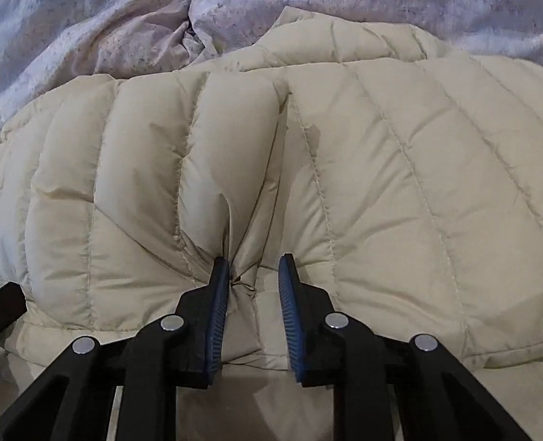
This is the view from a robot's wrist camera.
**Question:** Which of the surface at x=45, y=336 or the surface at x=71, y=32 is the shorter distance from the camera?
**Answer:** The surface at x=45, y=336

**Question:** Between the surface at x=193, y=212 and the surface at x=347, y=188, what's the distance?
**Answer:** 6.7 centimetres

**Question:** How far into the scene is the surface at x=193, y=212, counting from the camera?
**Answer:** 12.3 centimetres

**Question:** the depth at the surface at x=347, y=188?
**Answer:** 12.7 centimetres

